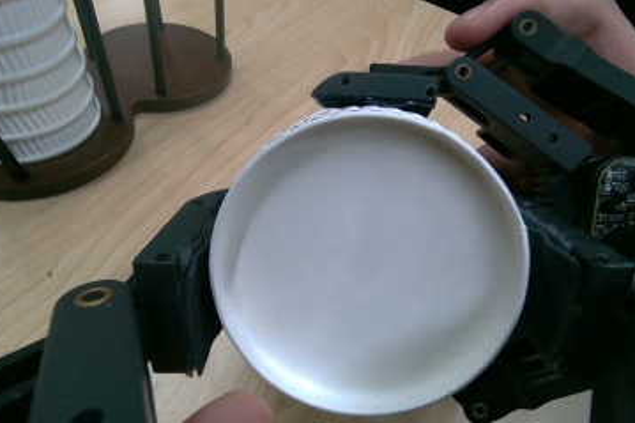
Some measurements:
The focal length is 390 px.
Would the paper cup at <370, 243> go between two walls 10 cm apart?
Yes

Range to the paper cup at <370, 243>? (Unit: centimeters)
Maybe 8.0 cm.

